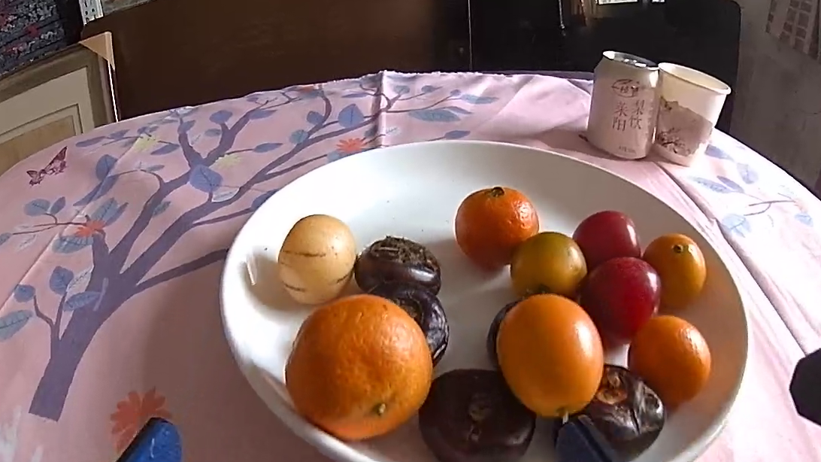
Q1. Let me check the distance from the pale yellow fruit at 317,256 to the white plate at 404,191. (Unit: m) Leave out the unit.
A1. 0.115

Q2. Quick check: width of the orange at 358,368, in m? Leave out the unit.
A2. 0.044

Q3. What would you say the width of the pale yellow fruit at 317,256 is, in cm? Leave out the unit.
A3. 3.3

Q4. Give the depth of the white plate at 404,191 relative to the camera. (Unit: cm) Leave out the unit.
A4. 29.2

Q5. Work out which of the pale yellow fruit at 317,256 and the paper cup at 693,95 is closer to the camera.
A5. pale yellow fruit

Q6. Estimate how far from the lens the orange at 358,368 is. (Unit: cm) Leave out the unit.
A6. 13.2

